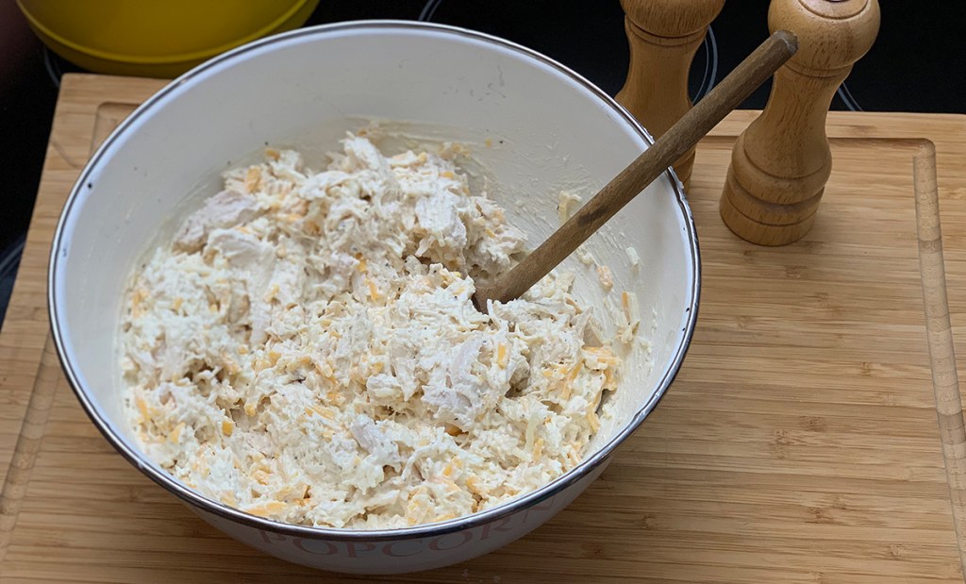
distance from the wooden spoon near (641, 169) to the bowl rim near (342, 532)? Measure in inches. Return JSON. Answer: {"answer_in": 7.3}
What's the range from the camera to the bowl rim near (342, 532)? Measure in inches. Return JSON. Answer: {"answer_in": 20.2}
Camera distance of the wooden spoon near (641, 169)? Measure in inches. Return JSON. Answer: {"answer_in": 22.7}
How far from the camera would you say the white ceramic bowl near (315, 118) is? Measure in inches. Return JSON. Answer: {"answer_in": 26.8}
